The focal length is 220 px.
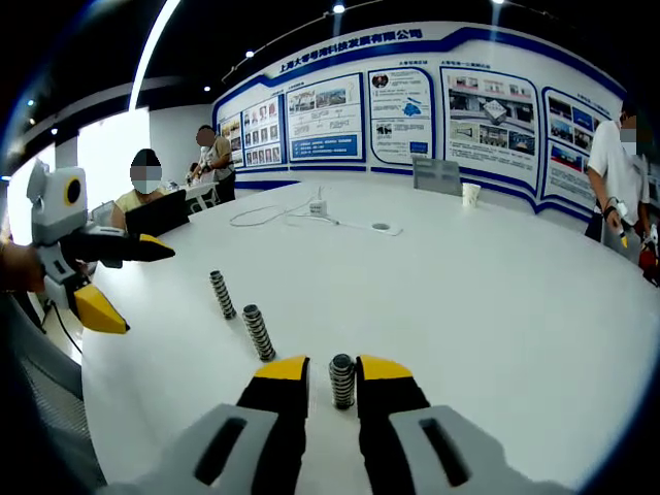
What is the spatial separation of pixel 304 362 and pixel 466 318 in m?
0.201

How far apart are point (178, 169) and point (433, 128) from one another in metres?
4.552

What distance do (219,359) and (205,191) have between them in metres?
2.276

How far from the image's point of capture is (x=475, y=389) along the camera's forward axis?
126 millimetres

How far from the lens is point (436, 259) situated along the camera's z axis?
0.328 meters

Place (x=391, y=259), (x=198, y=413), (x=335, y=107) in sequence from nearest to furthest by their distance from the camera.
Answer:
(x=198, y=413) → (x=391, y=259) → (x=335, y=107)

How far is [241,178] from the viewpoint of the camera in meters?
3.736

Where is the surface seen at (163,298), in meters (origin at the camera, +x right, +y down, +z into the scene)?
(-0.256, 0.065, 0.247)

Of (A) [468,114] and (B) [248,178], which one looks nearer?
(A) [468,114]

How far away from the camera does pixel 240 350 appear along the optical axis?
0.597 feet

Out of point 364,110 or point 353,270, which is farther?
point 364,110

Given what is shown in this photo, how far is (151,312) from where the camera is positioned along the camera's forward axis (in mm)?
216

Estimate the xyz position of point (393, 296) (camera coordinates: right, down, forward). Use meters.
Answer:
(0.072, 0.050, 0.252)

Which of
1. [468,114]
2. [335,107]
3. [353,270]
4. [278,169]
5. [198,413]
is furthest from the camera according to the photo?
[278,169]

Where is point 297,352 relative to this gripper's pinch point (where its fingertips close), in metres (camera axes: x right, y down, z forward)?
(-0.037, 0.027, 0.057)

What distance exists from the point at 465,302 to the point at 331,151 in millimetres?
2542

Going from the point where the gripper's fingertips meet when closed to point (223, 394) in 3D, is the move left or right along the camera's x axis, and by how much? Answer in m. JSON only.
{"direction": "left", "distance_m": 0.095}

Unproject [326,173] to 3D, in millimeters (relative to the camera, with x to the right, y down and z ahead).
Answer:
(-95, -1022, 2596)

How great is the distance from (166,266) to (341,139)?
238.2cm

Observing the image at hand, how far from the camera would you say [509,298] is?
0.220m

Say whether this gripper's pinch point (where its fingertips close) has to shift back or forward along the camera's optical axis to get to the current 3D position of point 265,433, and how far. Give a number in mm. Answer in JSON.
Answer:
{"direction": "back", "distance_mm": 83}

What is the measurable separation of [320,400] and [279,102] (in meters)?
3.375

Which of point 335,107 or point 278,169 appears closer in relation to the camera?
point 335,107

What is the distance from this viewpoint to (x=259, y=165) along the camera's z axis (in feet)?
10.748

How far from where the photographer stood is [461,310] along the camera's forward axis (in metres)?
0.216

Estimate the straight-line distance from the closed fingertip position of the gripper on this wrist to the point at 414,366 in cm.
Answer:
8.2

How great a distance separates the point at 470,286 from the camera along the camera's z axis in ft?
0.841
